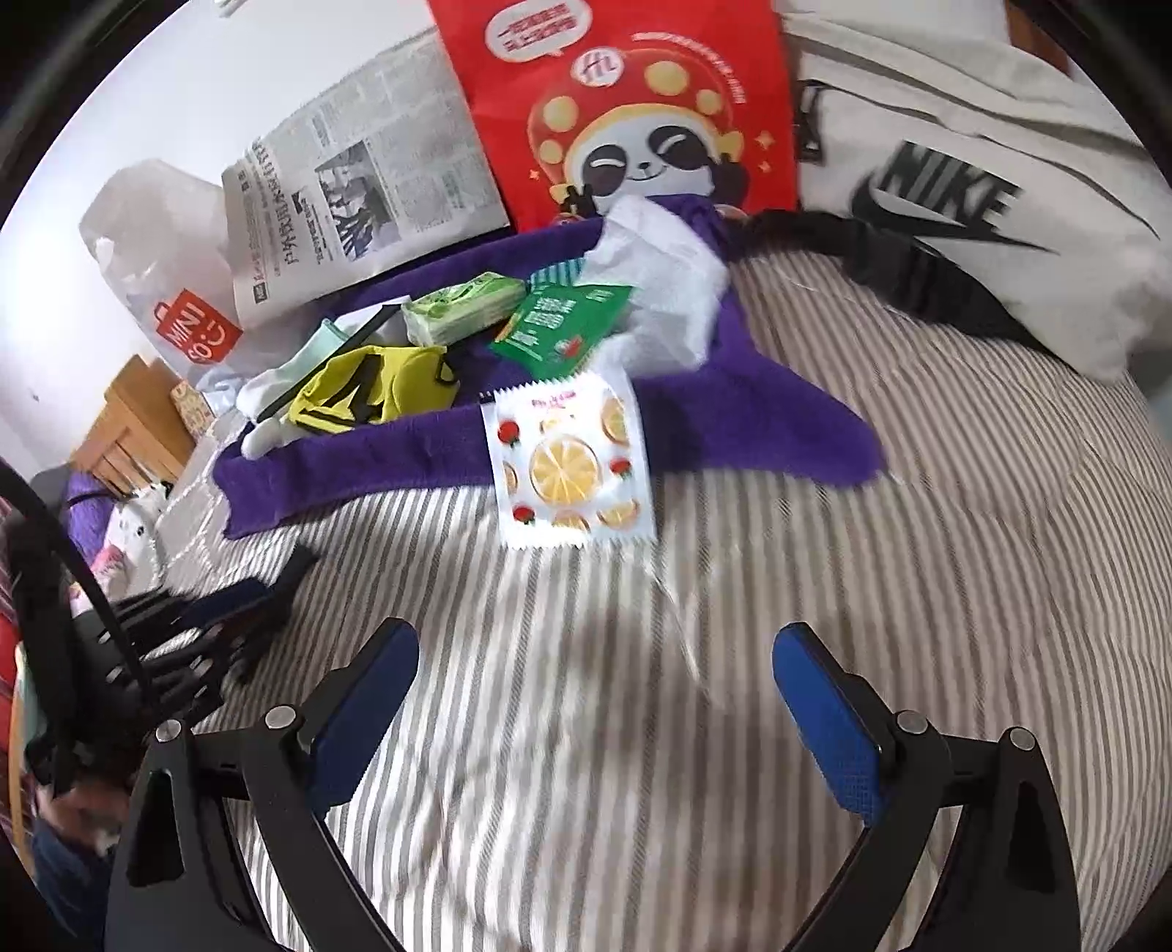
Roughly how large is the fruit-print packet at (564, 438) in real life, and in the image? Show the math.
Physical size ~ 6.3 cm
Opposite edges: (555, 380), (581, 545)
Size in pixels = sqrt((581 - 555)**2 + (545 - 380)**2) = 167 px
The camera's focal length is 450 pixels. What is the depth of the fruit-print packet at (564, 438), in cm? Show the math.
Distance = focal length * physical size / size in pixels = 450 * 6.3 / 167 = 17.0 cm
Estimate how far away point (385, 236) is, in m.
0.311
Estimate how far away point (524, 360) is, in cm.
20.9
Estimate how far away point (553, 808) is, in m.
0.115
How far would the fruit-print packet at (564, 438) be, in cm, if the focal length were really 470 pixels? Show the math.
Distance = focal length * physical size / size in pixels = 470 * 6.3 / 167 = 17.7 cm
